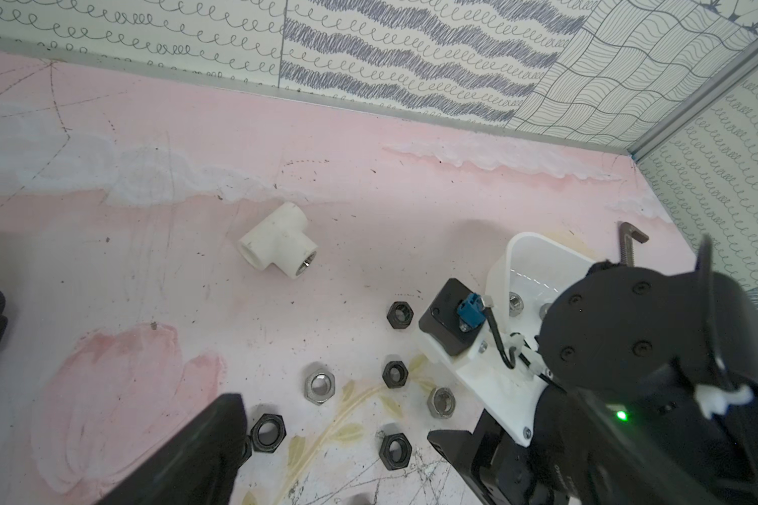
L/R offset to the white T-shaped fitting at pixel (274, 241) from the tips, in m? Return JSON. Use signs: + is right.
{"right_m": -0.120}
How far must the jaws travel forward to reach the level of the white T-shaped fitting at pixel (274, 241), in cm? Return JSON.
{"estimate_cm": 20.9}
